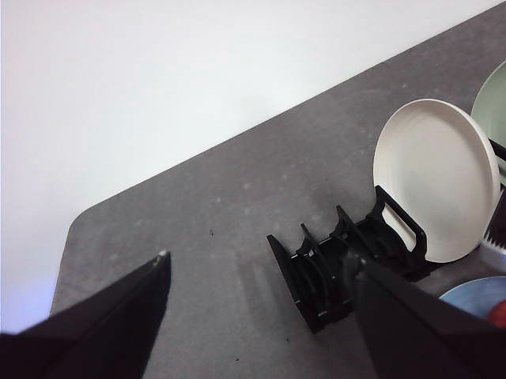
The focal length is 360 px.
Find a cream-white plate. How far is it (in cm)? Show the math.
Pixel: (435, 158)
Opposite edges: (397, 111), (482, 235)
Size in pixels = √((482 - 397)² + (235 - 111)²) = 150 px
True size ≈ 18.5 cm
Distance from the camera = focal length · true size / size in pixels = 360 · 18.5 / 150 = 44.4 cm
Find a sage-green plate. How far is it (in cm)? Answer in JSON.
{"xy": [489, 106], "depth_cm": 51.4}
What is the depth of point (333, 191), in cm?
64.1
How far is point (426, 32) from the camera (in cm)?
86.3
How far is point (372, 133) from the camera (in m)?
0.71
